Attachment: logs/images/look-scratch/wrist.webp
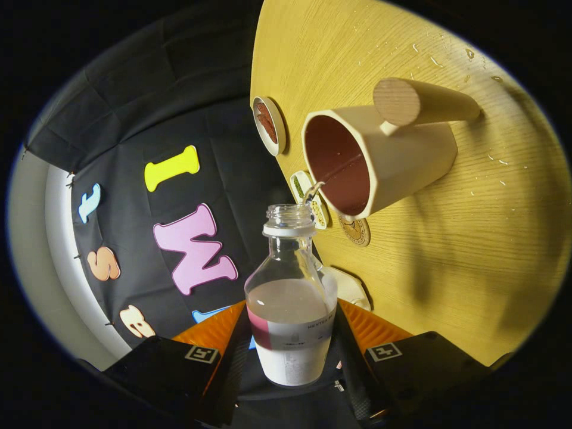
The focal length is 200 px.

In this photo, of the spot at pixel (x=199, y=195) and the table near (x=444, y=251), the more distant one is the spot at pixel (x=199, y=195).
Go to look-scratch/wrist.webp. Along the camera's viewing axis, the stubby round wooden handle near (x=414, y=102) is 4.5 cm out.
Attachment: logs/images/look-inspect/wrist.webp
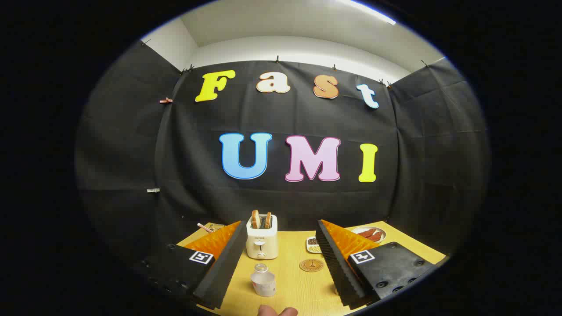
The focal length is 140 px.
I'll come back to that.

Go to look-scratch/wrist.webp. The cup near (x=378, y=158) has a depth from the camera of 8.1 cm.
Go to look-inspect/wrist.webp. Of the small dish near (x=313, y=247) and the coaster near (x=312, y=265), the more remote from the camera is the small dish.
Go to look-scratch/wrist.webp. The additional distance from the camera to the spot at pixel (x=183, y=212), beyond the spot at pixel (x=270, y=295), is 62.4 cm.
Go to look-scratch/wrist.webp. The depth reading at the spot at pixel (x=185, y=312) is 67.8 cm.
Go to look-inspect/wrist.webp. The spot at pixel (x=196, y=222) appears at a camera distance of 74.4 cm.
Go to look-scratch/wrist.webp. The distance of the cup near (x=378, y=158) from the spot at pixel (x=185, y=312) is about 93.2 cm.
